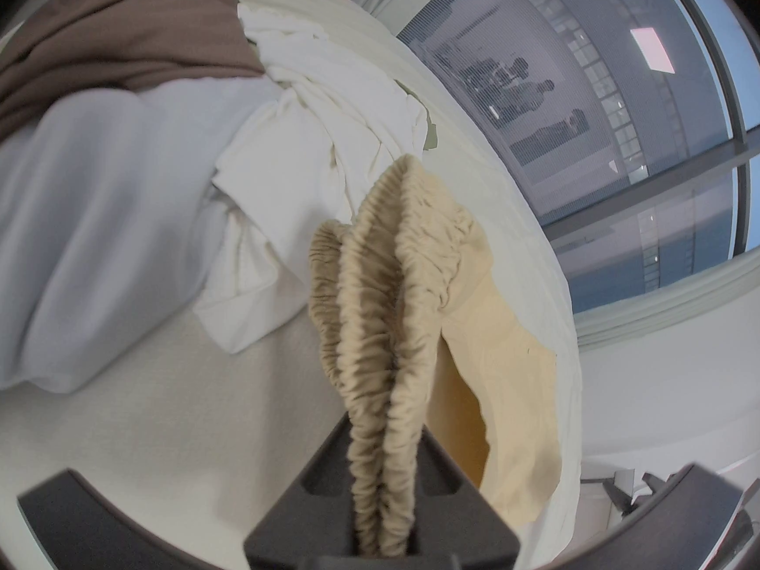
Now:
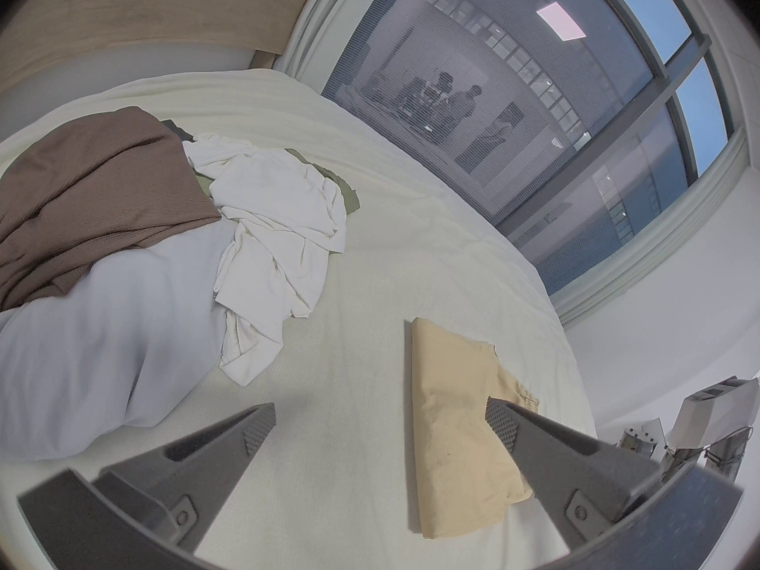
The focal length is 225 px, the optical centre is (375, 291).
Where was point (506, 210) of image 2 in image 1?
[552, 216]
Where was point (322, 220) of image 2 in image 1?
[405, 132]
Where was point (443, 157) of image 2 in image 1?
[501, 141]
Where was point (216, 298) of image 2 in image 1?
[216, 179]
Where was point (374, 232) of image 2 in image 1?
[447, 182]
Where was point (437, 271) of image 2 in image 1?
[501, 251]
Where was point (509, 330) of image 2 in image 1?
[547, 342]
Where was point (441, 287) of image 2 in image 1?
[503, 271]
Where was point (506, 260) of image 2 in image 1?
[548, 265]
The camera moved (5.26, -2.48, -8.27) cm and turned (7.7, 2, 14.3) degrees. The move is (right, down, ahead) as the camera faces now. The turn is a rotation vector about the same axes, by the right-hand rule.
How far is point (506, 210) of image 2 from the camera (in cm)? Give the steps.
In image 1: (552, 216)
Lens distortion: too large to triangulate
Depth ≈ 113.0 cm
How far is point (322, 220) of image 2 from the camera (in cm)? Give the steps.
In image 1: (405, 132)
Lens distortion: too large to triangulate
Depth ≈ 26.2 cm
